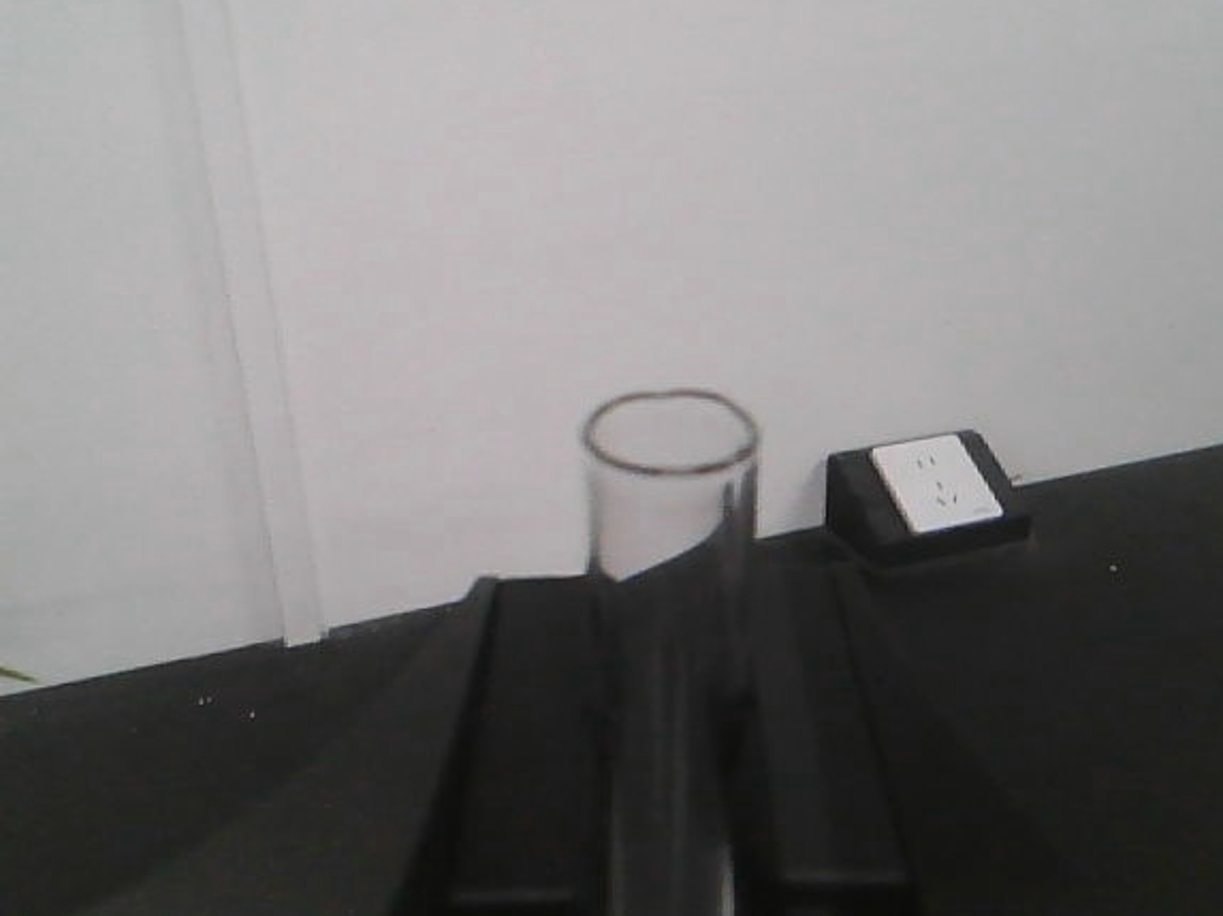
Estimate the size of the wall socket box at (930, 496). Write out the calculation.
Real size ≈ 15.4 cm
Edges: (827, 516), (1007, 482)
Apparent size = √((1007 - 827)² + (516 - 482)²) = 183 px
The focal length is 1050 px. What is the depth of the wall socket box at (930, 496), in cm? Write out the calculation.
Depth = focal length · real size / apparent size = 1050 · 15.4 / 183 = 88.4 cm
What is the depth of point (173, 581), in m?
0.721
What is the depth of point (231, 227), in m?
0.665
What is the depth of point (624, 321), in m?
0.787
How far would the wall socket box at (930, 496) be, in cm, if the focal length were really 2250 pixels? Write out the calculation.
Depth = focal length · real size / apparent size = 2250 · 15.4 / 183 = 189.3 cm
